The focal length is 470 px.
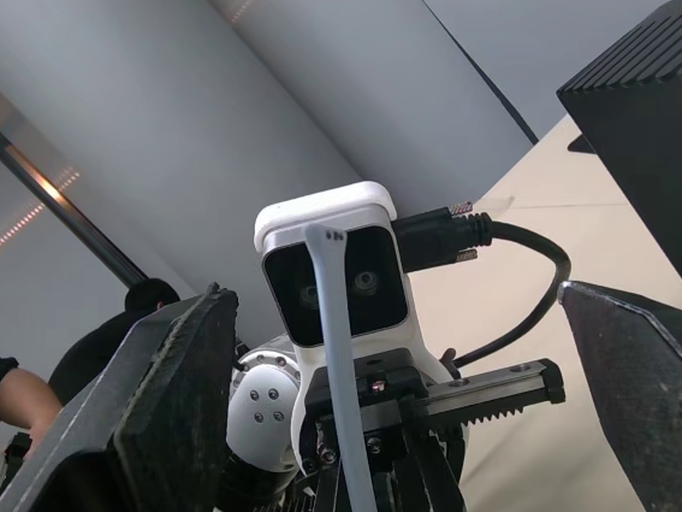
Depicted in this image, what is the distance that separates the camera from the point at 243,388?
24.5 centimetres

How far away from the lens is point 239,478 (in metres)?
0.257

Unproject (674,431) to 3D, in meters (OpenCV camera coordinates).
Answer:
(0.048, 0.025, 0.067)

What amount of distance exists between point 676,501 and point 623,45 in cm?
18.8

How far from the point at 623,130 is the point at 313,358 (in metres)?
0.157

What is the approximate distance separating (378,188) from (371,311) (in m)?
0.042

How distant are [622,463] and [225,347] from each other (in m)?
0.075

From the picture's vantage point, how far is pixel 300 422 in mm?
168

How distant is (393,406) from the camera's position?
140 millimetres

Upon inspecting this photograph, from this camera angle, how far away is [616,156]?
20.2cm

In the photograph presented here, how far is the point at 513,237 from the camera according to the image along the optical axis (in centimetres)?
17.4

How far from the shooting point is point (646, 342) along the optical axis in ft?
0.237

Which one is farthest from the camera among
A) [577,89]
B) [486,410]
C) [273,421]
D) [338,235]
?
[273,421]

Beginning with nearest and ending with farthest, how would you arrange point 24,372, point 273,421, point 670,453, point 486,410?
point 670,453, point 486,410, point 273,421, point 24,372

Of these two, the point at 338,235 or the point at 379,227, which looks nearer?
the point at 338,235

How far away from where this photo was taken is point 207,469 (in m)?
0.078

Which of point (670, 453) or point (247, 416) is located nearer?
point (670, 453)

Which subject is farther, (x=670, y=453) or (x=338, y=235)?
(x=338, y=235)

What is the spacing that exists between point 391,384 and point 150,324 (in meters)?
0.086

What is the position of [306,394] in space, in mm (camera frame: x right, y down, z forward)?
(-12, 46, 156)

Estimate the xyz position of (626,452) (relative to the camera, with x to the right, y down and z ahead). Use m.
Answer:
(0.049, 0.034, 0.079)

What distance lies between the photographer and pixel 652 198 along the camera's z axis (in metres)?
0.208

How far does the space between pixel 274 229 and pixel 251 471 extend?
16.3 cm
